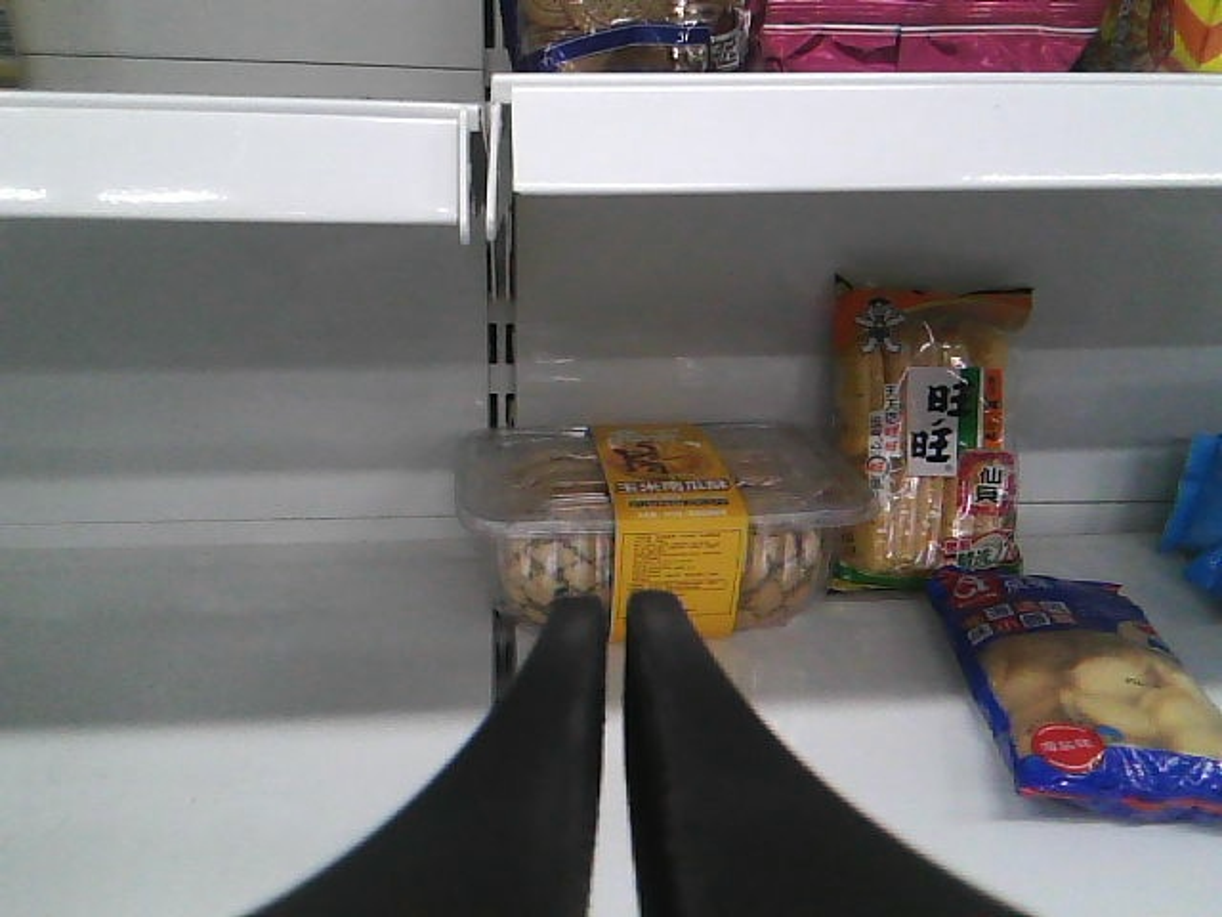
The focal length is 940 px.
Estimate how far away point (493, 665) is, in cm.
53.5
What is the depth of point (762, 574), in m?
0.537
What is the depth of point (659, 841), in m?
0.073
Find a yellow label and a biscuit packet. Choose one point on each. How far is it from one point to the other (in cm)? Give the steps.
Yellow label: at (680, 511), depth: about 51.1 cm
Biscuit packet: at (923, 358), depth: about 60.7 cm
Difference across the image: about 18.5 cm
Depth difference = 60.7 - 51.1 = 9.6 cm
Straight-line distance = sqrt(difference across the image^2 + depth difference^2) = sqrt(18.5^2 + 9.6^2) = 20.8 cm
